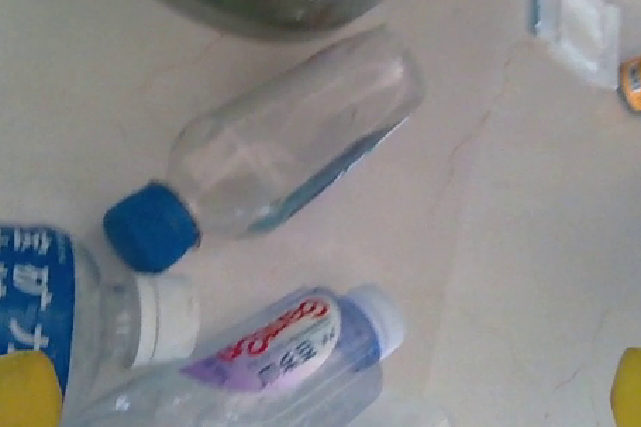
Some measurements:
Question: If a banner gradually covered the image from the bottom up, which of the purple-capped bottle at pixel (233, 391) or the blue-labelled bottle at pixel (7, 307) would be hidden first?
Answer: The purple-capped bottle.

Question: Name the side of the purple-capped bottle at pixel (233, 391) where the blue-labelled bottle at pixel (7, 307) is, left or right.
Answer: Left.

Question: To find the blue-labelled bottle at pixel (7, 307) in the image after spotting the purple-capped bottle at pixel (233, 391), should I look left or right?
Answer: Left.

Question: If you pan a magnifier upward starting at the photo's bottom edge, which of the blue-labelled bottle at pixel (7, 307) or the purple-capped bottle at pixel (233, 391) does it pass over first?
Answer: The purple-capped bottle.

